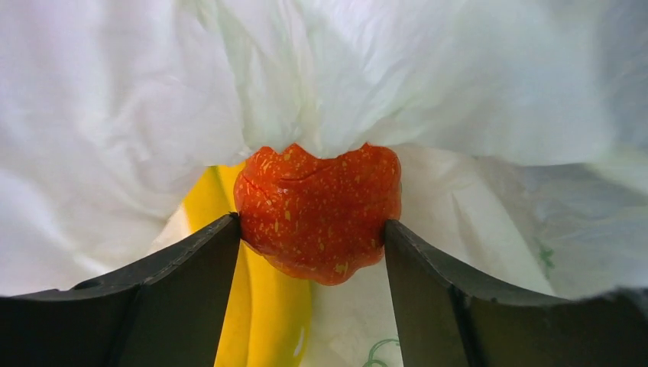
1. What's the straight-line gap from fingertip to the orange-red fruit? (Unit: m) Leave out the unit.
0.032
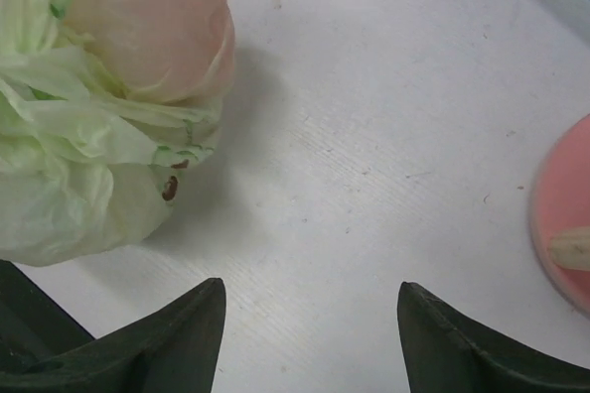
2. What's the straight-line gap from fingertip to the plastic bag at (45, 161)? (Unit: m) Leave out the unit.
0.183
